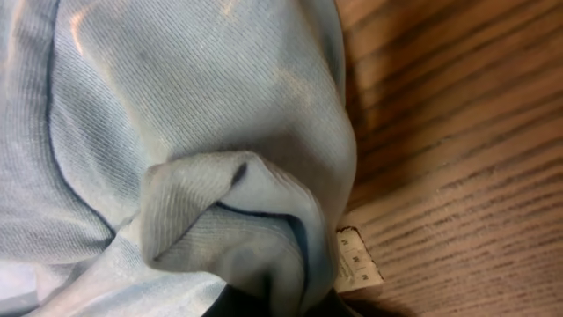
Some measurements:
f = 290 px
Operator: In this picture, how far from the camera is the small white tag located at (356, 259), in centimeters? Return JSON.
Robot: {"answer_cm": 10.5}
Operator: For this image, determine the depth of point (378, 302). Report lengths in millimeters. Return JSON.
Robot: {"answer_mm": 110}
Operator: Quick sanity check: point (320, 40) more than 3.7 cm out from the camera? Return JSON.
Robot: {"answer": true}
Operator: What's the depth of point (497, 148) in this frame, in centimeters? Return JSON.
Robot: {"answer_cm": 7.8}
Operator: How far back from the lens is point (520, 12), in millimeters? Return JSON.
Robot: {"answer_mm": 65}
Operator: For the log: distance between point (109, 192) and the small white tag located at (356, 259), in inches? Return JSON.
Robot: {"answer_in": 3.6}
